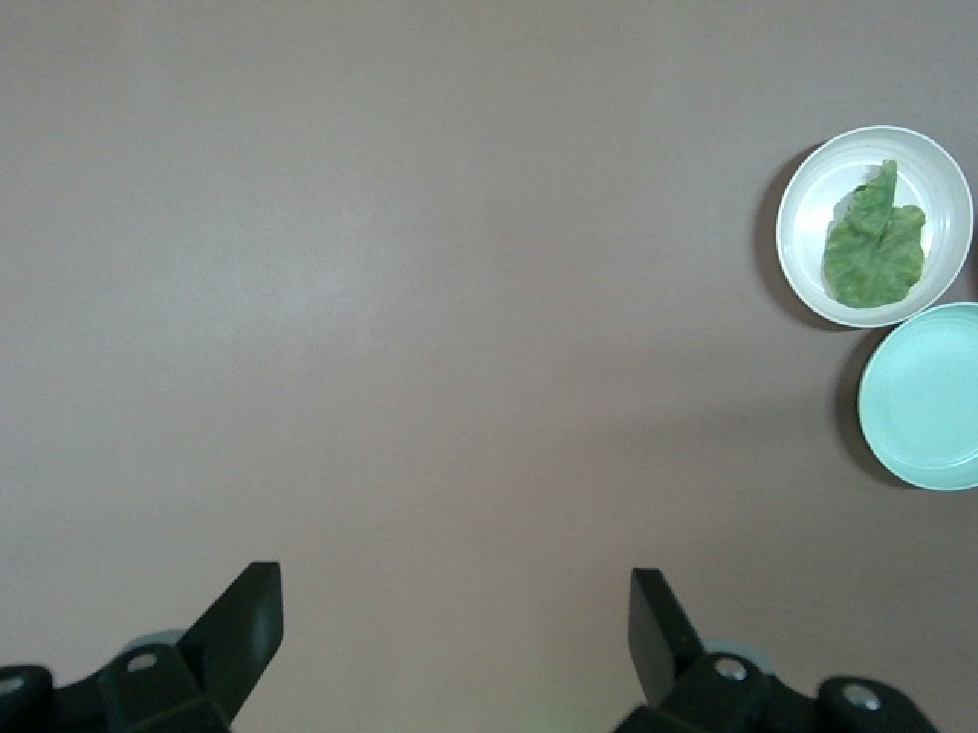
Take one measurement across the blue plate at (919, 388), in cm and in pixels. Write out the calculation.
True span: about 17.9 cm
Edge pixels: (918, 315), (918, 484)
Apparent span = 484 - 315 = 169 px
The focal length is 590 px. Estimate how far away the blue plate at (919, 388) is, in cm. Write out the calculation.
Depth = focal length * true span / apparent span = 590 * 17.9 / 169 = 62.5 cm
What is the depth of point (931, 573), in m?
0.65
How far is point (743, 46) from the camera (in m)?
0.59
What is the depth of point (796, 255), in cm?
60.0
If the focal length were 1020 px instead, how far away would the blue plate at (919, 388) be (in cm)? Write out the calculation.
Depth = focal length * true span / apparent span = 1020 * 17.9 / 169 = 108.0 cm
